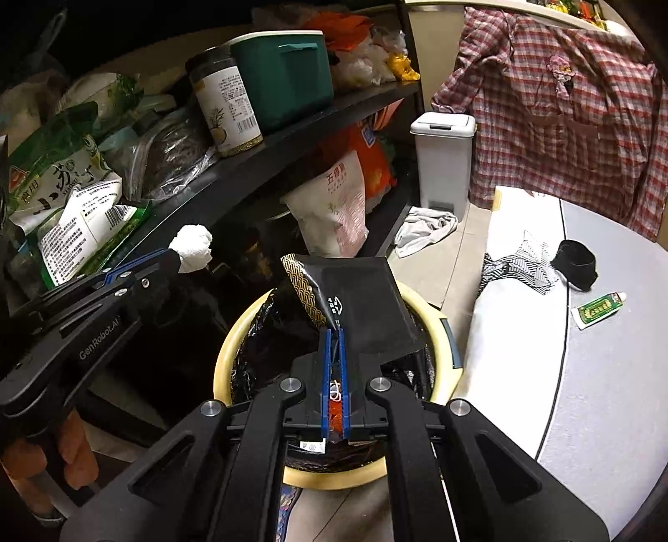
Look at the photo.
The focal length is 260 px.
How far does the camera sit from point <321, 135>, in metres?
About 0.355 metres
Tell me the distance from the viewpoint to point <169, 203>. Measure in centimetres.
About 22.6 centimetres
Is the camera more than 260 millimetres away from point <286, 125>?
Yes
